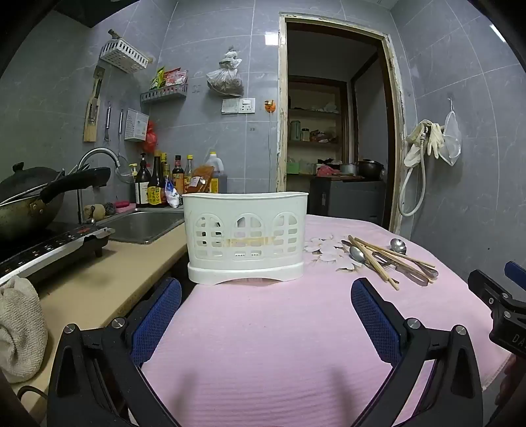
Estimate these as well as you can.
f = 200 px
The breadth of the white caddy at (245, 236) is about 12 centimeters.
The estimated distance from the white caddy at (245, 236) to the sink at (144, 226) is 68 centimeters.
Of the white caddy at (245, 236) and the sink at (144, 226), the one with the larger depth is the sink.
Measured from the camera, the counter at (98, 279) is 23 centimeters away.
